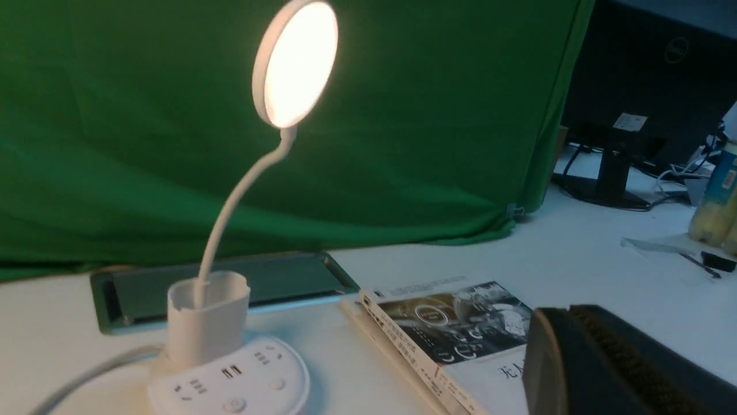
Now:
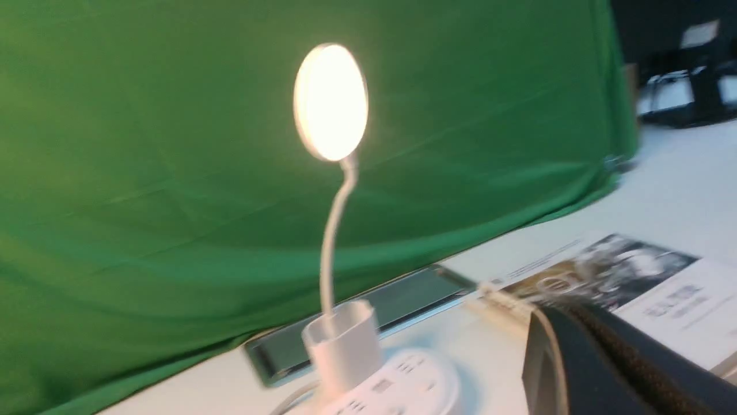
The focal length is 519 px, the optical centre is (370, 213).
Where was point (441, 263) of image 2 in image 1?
[330, 252]
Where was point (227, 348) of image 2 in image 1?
[72, 271]
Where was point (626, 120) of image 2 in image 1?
[541, 176]
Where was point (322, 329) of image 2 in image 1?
[190, 296]
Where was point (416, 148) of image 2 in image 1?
[347, 134]
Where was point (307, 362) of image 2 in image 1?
[159, 318]
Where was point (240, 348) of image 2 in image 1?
[89, 276]
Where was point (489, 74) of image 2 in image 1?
[442, 89]
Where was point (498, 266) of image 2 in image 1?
[383, 278]
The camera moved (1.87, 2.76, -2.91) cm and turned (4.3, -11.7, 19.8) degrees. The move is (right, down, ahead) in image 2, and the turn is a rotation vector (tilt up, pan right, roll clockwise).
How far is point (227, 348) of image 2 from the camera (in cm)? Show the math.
Match in image 1: (72, 271)
Lens distortion: small
Corrected for the turn = (72, 271) rotated by (-4.3, 11.7, -19.8) degrees = (234, 378)
Disparity in y = 378 − 348 = 30 px
Pixels from centre = 378 − 213 = 165 px
Depth = (focal length × move down − pixels from centre × move ahead) / disparity = (519 × 2.76 − 165 × (-2.91)) / 30 = (1432.44 − (-480.15)) / 30 = 1912.59 / 30 = 63.8 cm
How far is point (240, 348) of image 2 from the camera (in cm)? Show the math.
Match in image 1: (89, 276)
Lens distortion: small
Corrected for the turn = (89, 276) rotated by (-4.3, 11.7, -19.8) degrees = (249, 378)
Disparity in y = 378 − 348 = 30 px
Pixels from centre = 378 − 213 = 165 px
Depth = (focal length × move down − pixels from centre × move ahead) / disparity = (519 × 2.76 − 165 × (-2.91)) / 30 = (1432.44 − (-480.15)) / 30 = 1912.59 / 30 = 63.8 cm
